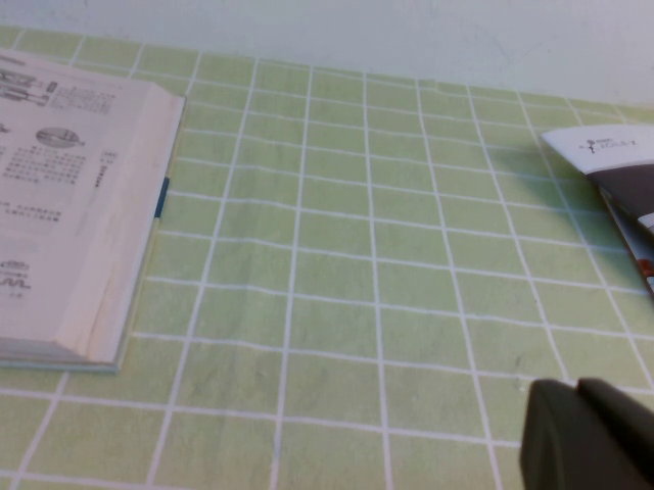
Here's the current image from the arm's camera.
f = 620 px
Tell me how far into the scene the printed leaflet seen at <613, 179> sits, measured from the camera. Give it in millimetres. 457 mm
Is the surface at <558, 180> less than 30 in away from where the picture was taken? Yes
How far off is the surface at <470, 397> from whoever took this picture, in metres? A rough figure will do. 0.32 m
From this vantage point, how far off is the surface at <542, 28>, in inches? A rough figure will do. 22 in
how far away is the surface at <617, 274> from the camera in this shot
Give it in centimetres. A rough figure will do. 42 cm
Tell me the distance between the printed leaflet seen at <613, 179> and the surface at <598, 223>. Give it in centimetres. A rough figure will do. 3 cm
